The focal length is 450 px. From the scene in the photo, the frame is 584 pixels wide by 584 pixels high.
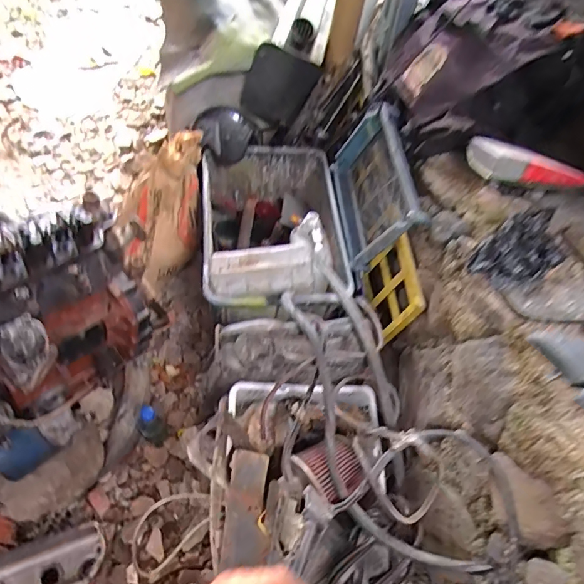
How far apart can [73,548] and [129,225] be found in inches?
30.11

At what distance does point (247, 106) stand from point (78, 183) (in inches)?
30.15

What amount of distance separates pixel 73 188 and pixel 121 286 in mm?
1027

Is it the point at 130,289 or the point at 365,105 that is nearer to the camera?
the point at 130,289

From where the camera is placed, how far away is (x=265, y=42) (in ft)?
4.706

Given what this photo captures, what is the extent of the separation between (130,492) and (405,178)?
1.110 meters

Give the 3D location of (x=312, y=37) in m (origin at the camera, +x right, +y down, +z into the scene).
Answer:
(0.070, -0.879, 1.559)

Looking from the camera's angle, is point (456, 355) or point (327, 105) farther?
point (327, 105)

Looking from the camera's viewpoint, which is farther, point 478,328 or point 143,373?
point 143,373

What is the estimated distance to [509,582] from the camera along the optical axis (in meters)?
0.768

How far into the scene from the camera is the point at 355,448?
3.024ft

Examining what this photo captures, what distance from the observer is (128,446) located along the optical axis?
1.187 metres

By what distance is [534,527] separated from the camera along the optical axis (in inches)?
29.36

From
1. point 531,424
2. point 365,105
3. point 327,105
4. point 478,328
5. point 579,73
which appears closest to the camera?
point 531,424

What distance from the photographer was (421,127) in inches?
47.15

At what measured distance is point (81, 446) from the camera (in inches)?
40.18

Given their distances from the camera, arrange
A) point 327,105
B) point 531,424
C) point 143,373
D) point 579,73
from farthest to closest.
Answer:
point 327,105 → point 143,373 → point 579,73 → point 531,424

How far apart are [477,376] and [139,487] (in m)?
0.917

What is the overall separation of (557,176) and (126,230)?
39.03 inches

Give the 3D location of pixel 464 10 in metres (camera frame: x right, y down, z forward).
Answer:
(0.444, -0.725, 1.164)

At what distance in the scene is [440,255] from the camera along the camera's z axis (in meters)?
1.087

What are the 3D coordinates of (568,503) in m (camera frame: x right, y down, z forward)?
(0.426, 0.326, 0.695)

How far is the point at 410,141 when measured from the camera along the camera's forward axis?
121.4 cm
